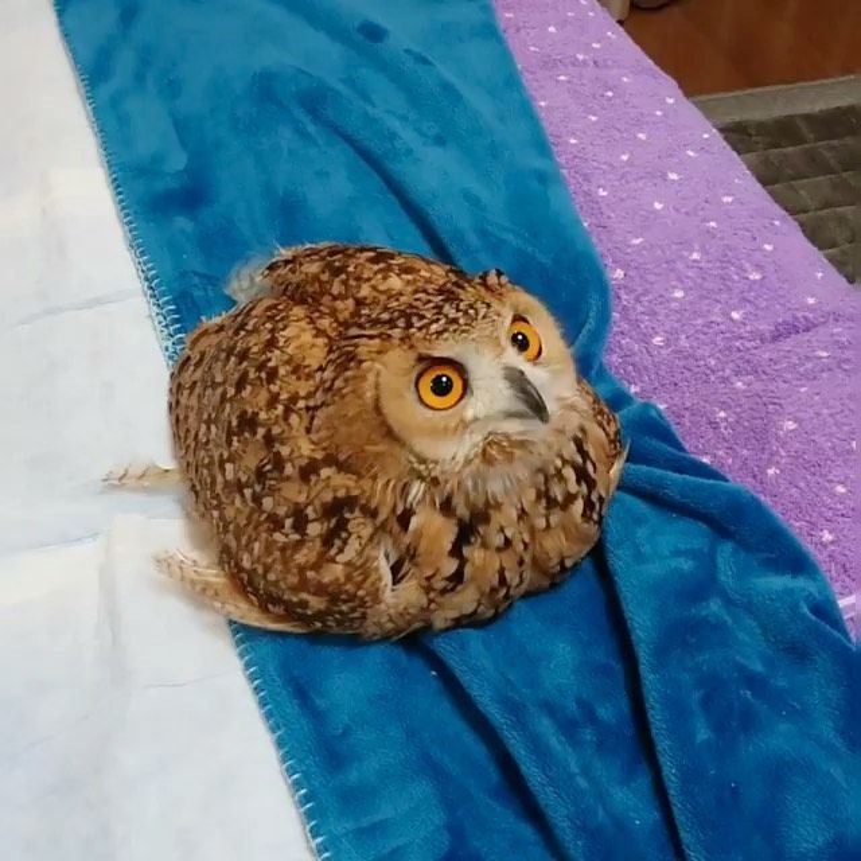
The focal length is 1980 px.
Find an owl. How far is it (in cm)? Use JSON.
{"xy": [386, 445], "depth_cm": 108.8}
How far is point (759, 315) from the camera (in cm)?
137.1
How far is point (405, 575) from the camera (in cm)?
111.1
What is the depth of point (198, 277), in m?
1.398
